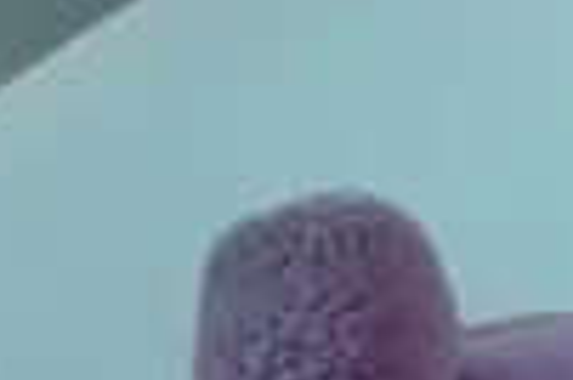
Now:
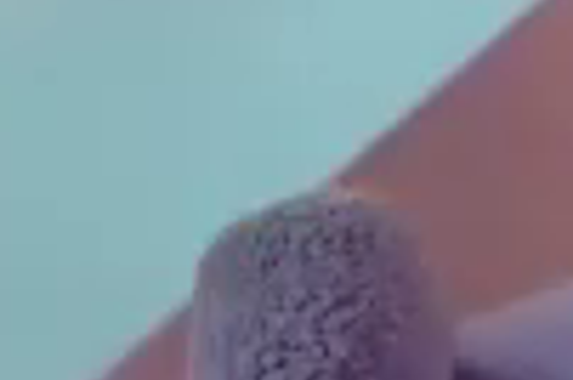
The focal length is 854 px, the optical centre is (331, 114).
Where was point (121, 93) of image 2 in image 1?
out of view
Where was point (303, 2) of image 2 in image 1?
out of view
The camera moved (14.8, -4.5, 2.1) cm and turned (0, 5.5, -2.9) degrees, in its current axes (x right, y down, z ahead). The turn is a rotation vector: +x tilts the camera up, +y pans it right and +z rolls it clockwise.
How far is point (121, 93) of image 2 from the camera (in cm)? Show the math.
Match in image 1: out of view, so can't triangulate
Estimated depth ~ 30.8 cm
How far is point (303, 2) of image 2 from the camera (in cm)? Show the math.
Match in image 1: out of view, so can't triangulate
Estimated depth ~ 33.8 cm
